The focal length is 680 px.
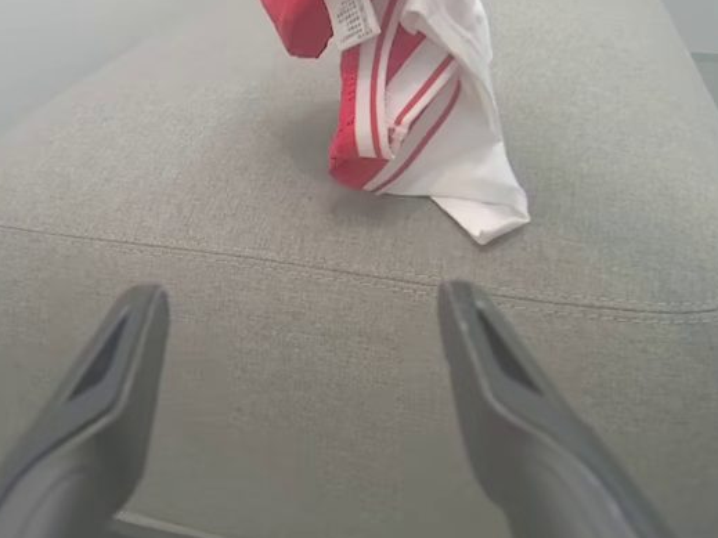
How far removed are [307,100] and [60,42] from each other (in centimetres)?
63.4

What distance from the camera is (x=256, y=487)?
0.423 meters

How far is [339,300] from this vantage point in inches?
14.07

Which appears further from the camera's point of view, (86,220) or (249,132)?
(249,132)

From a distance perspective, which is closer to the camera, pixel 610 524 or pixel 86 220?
pixel 610 524

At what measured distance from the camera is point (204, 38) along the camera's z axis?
59.9 cm

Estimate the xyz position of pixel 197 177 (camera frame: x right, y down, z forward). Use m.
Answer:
(-0.099, -0.056, 0.405)

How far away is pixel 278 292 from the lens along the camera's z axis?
0.364 m

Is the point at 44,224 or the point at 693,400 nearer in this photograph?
the point at 693,400

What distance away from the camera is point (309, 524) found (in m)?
0.432

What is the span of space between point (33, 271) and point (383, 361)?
0.220m

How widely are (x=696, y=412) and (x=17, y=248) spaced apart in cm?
38.9

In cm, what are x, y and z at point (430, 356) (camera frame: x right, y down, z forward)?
(3.7, 4.5, 35.1)

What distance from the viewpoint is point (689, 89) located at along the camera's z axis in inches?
20.21

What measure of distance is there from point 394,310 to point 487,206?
0.075 metres

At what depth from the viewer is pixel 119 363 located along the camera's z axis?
0.296 ft

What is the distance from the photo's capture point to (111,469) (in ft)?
0.282
